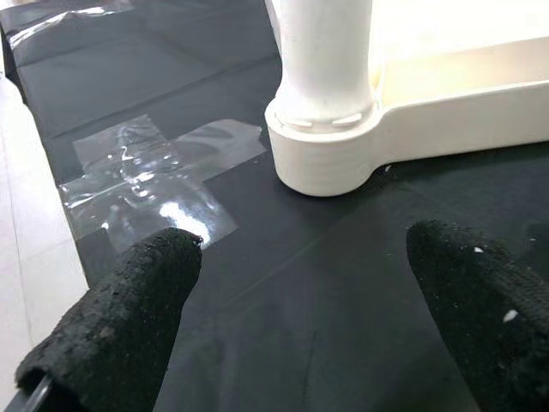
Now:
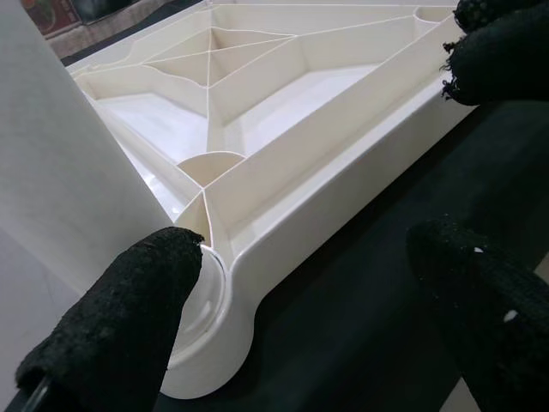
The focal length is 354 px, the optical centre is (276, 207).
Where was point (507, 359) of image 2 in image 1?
on the gripper
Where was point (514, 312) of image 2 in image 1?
on the gripper
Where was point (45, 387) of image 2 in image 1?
on the gripper
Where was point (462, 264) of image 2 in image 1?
on the gripper
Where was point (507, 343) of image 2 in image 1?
on the gripper
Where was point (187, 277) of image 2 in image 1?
on the gripper
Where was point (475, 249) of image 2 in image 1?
on the gripper
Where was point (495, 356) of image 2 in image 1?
on the gripper
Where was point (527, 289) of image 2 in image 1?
on the gripper
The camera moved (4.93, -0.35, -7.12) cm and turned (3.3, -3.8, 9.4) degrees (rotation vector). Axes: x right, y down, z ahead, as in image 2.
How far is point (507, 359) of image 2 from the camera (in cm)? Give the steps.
Match in image 1: it moves with the camera, so can't triangulate
Estimated depth ≈ 6.3 cm
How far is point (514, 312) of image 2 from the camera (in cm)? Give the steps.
Match in image 1: it moves with the camera, so can't triangulate
Estimated depth ≈ 6.0 cm
